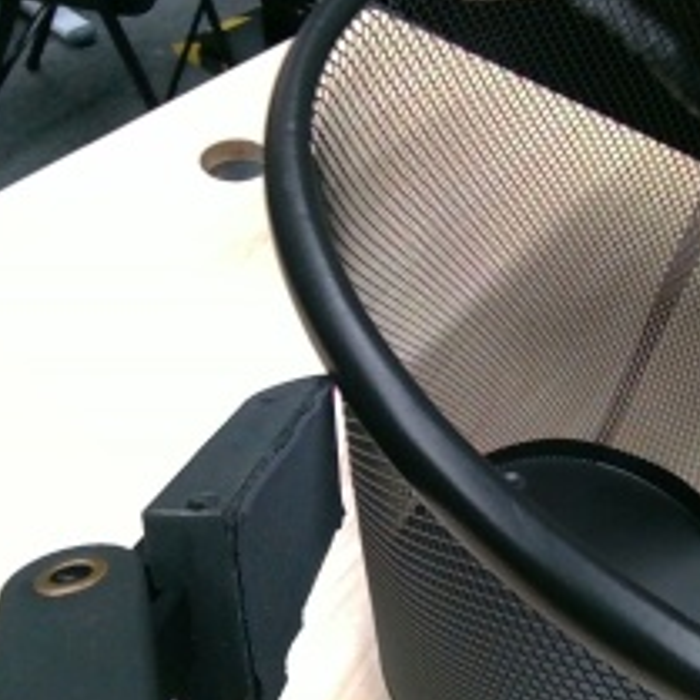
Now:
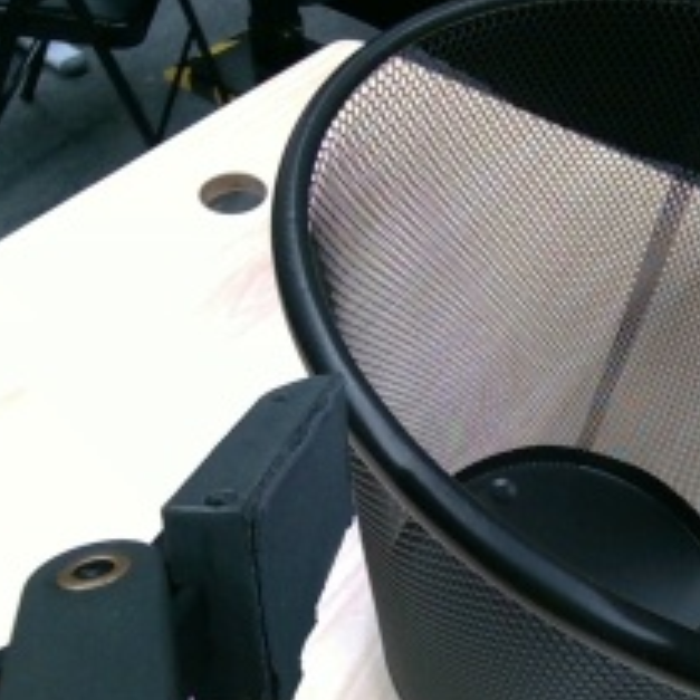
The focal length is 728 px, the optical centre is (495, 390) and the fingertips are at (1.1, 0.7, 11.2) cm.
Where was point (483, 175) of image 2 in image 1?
[500, 147]
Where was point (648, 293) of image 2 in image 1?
[681, 284]
